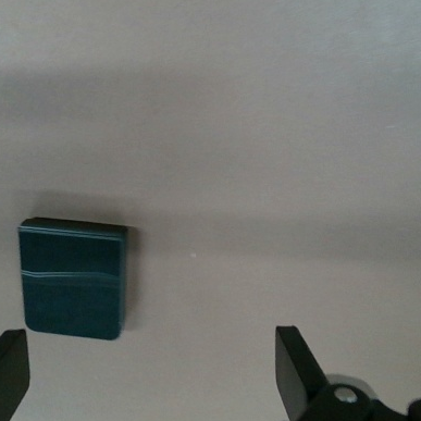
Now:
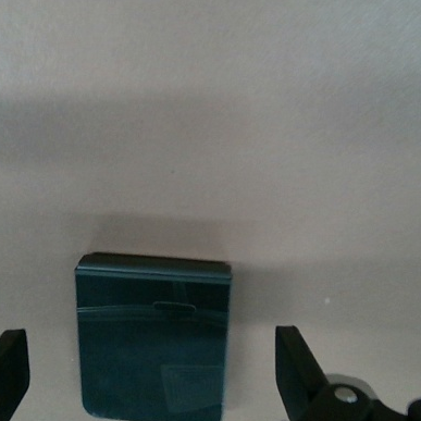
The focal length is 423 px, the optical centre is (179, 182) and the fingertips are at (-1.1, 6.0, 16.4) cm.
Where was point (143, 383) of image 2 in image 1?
[66, 308]
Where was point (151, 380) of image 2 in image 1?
[72, 306]
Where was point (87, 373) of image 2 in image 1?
[29, 302]
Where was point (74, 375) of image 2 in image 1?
[19, 304]
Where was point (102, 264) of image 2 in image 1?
[40, 225]
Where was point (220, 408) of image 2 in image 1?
[118, 325]
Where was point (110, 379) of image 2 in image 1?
[45, 306]
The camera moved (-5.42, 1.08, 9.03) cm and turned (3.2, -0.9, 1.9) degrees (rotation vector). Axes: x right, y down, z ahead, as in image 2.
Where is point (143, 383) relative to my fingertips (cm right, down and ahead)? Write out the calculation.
Match in image 1: (66, 308)
Lens distortion: small
Without the rotation = (66, 308) rotated by (-3.2, 0.9, -1.9) degrees = (76, 337)
Disparity in x = 76 - 143 = -67 px
Pixels from centre = 76 - 179 = -103 px
Depth = (focal length * move right - pixels from centre * move ahead) / disparity = (423 * (-5.42) - (-103) * 9.03) / (-67) = (-2292.66 - (-930.09)) / (-67) = -1362.57 / (-67) = 20.3 cm
Right of the camera = (x - centre x) * depth / focal length = (143 - 179) * 20.3 / 423 = -1.7 cm
Down from the camera = (y - centre y) * depth / focal length = (383 - 182) * 20.3 / 423 = 9.6 cm
From the fingertips = (right, down, depth) - fingertips = (-1.7, 9.6, 20.3) - (-1.1, 6.0, 16.4) = (-0.6, 3.6, 3.9) cm
Is that point where the fingertips would close? no
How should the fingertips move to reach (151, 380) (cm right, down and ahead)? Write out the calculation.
Match in image 1: (72, 306)
Lens distortion: small
Without the rotation = (72, 306) rotated by (-3.2, 0.9, -1.9) degrees = (82, 335)
Disparity in x = 82 - 151 = -69 px
Pixels from centre = 82 - 179 = -97 px
Depth = (focal length * move right - pixels from centre * move ahead) / disparity = (423 * (-5.42) - (-97) * 9.03) / (-69) = (-2292.66 - (-875.91)) / (-69) = -1416.75 / (-69) = 20.5 cm
Right of the camera = (x - centre x) * depth / focal length = (151 - 179) * 20.5 / 423 = -1.4 cm
Down from the camera = (y - centre y) * depth / focal length = (380 - 182) * 20.5 / 423 = 9.6 cm
From the fingertips = (right, down, depth) - fingertips = (-1.4, 9.6, 20.5) - (-1.1, 6.0, 16.4) = (-0.3, 3.6, 4.1) cm
Is that point where the fingertips would close? no
